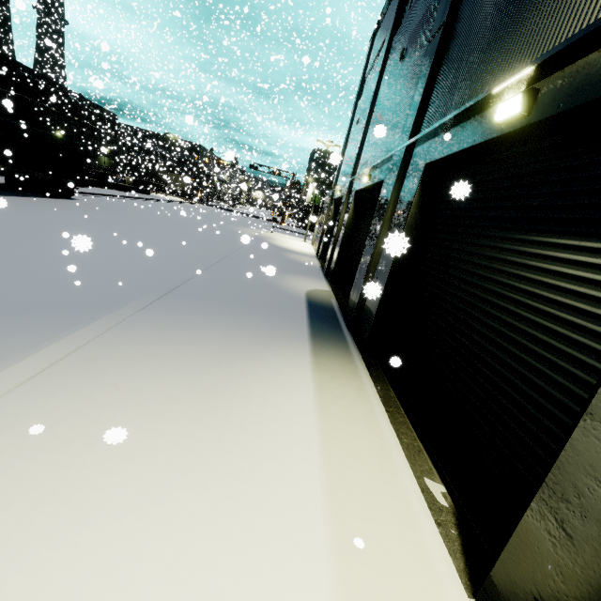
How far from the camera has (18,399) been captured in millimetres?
3439

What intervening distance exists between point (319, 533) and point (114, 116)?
208ft

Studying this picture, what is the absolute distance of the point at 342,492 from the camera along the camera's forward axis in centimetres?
331

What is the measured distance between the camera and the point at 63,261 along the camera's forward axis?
354 inches

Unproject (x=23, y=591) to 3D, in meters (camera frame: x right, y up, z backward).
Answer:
(-1.83, -1.92, -1.99)

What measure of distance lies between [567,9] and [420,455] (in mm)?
5697

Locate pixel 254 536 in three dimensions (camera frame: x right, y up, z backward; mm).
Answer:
(-410, -2085, -2652)

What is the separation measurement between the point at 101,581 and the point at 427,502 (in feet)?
11.0

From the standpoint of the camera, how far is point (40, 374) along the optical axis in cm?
392

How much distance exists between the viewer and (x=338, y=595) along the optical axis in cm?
238

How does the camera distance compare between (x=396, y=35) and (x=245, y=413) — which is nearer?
(x=245, y=413)

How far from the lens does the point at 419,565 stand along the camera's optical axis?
2.77m

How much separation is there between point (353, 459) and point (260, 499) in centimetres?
135

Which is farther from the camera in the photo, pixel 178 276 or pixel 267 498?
pixel 178 276

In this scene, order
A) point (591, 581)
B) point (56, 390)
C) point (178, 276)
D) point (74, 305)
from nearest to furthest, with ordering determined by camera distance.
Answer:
1. point (591, 581)
2. point (56, 390)
3. point (74, 305)
4. point (178, 276)

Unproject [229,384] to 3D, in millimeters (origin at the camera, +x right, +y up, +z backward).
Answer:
(-1109, -1314, -4699)

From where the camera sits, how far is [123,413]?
362 cm

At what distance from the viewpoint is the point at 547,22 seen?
11.7ft

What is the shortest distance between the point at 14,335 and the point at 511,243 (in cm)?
762

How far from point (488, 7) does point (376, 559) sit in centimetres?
809

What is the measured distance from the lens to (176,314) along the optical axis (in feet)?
22.1

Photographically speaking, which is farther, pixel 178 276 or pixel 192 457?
pixel 178 276

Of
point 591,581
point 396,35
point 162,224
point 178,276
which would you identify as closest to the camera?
point 591,581
